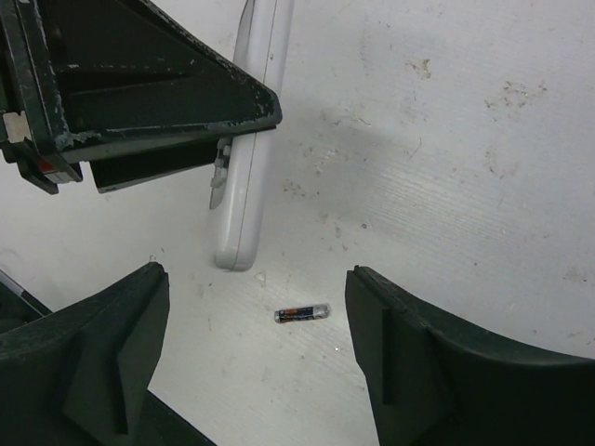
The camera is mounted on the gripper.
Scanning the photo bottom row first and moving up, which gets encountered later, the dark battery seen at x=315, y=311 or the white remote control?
the white remote control
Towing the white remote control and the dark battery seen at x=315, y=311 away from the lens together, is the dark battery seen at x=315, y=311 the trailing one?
no
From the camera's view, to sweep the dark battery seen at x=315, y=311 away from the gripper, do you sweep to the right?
yes
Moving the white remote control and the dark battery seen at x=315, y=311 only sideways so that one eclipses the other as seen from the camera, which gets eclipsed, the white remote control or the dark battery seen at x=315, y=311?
the dark battery
